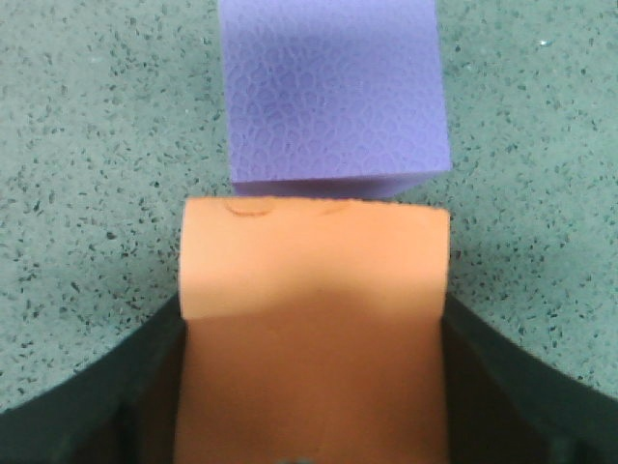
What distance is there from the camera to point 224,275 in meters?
0.098

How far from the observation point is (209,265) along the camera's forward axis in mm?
98

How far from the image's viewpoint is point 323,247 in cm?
9.9

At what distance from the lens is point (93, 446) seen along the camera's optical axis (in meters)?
0.062

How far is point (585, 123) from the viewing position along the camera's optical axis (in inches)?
7.91

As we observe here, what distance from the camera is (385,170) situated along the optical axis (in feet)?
0.421

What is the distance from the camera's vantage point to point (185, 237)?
0.098 m

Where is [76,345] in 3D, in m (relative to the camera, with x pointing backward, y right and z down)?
(-0.172, -0.084, 0.049)

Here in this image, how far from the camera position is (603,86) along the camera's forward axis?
0.667 feet

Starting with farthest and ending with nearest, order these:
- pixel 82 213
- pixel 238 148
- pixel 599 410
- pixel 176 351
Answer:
pixel 82 213 → pixel 238 148 → pixel 176 351 → pixel 599 410

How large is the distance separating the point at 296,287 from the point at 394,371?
0.027m

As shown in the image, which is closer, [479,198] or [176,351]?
[176,351]

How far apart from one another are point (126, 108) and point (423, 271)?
0.135 metres

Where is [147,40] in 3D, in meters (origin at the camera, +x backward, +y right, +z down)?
(-0.186, -0.063, -0.066)

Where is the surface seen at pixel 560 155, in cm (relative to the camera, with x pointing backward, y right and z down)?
(-19.8, 10.4, -2.3)

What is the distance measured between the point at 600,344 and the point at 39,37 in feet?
0.821

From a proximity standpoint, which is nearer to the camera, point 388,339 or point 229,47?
point 388,339

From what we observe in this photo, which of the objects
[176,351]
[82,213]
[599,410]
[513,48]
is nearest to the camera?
[599,410]

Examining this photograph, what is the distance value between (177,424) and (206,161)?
10.8 centimetres

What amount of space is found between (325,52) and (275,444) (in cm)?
9.7

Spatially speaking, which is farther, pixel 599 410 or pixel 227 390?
pixel 227 390

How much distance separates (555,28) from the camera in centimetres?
20.4

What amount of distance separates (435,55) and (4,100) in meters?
0.156
